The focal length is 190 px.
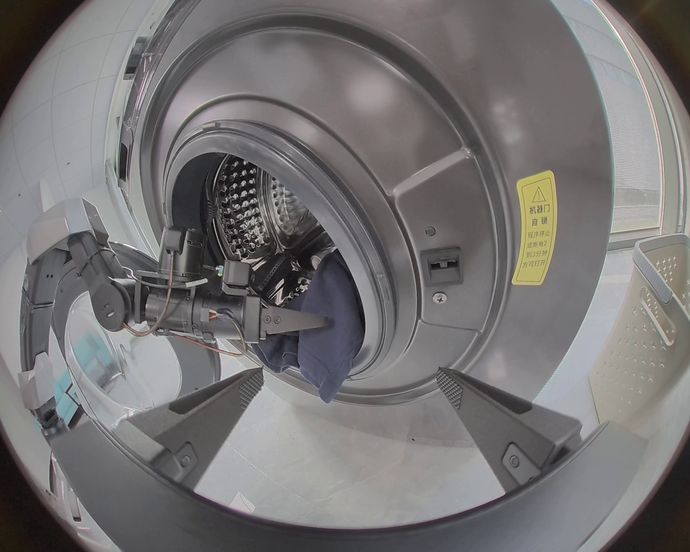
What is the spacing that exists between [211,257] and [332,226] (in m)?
0.285

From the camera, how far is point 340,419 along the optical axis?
385mm

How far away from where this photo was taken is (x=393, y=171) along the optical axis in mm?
81

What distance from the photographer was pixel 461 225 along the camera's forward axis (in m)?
0.080

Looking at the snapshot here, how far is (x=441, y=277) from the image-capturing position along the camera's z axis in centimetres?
10.0

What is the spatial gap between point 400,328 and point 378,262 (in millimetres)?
59

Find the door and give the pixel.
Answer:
[86, 374]

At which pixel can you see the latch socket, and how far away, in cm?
[440, 266], 9.7 cm

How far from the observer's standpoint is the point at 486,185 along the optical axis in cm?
6.3

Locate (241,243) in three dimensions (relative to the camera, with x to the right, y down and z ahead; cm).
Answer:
(-28.0, -8.8, 45.5)

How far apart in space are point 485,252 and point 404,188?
0.052 meters

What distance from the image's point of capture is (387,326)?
5.37 inches

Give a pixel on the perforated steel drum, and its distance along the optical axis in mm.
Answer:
[248,209], 449 mm

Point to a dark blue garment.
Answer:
(340,306)

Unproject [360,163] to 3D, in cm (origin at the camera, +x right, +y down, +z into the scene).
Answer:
(0.7, -5.6, 8.4)

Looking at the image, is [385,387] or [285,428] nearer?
[385,387]

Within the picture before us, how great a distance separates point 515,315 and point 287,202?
0.521 meters

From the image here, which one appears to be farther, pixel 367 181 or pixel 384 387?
pixel 384 387

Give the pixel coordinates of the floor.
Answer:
(345, 468)

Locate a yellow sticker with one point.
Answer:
(535, 227)

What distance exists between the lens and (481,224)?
7.4 cm

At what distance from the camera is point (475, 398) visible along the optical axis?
6.0 centimetres

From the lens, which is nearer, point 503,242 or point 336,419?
point 503,242
